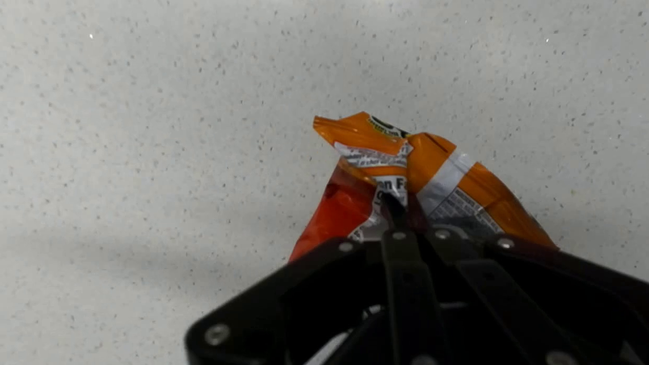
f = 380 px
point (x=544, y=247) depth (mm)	115
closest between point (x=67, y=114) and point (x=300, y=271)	point (x=300, y=271)
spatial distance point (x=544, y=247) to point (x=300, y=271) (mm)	73
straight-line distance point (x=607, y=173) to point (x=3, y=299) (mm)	492
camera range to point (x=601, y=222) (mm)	301
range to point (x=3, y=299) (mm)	320
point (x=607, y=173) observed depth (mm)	291
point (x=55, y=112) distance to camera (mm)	281
